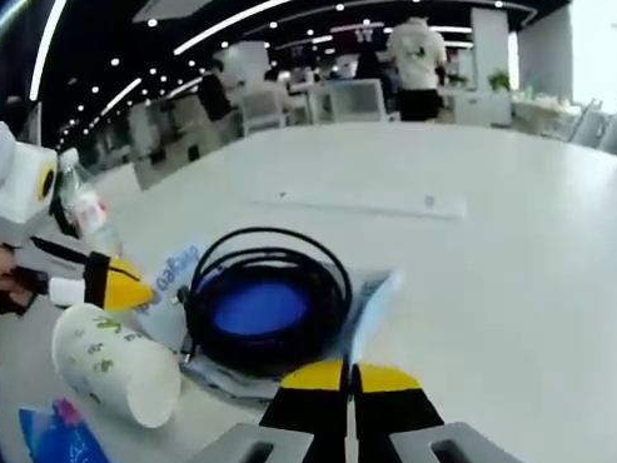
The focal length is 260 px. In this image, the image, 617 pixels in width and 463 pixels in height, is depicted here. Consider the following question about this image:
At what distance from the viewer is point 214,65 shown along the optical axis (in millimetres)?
2768

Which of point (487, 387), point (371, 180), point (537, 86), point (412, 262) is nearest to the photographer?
point (487, 387)

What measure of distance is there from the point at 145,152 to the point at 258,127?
2.356 metres

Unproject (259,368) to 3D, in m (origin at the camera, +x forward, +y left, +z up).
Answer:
(0.135, 0.030, -0.077)

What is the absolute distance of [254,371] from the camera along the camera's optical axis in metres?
0.135

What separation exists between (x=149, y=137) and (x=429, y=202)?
15.526ft

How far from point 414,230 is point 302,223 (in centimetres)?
12.0

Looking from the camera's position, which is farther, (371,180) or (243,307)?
(371,180)

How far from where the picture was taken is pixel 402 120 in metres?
2.209

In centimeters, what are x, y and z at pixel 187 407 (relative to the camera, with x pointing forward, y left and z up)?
(12.7, 8.1, -10.6)

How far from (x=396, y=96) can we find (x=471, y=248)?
236.6 centimetres

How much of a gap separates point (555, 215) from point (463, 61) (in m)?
5.121

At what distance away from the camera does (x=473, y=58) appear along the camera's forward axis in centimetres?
333.8

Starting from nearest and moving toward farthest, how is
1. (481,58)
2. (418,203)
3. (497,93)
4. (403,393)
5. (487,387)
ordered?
(403,393) < (487,387) < (418,203) < (497,93) < (481,58)

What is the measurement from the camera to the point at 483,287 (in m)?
0.160

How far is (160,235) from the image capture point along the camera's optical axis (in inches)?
13.85

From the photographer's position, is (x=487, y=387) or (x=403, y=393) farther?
(x=487, y=387)

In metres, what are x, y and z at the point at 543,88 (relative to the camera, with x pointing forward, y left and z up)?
(2.551, -3.665, 2.495)

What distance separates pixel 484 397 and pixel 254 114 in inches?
121.78

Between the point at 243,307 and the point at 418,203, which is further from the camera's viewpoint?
the point at 418,203

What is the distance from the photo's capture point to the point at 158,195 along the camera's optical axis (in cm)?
55.6

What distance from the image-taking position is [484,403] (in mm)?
92

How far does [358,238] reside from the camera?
9.67 inches
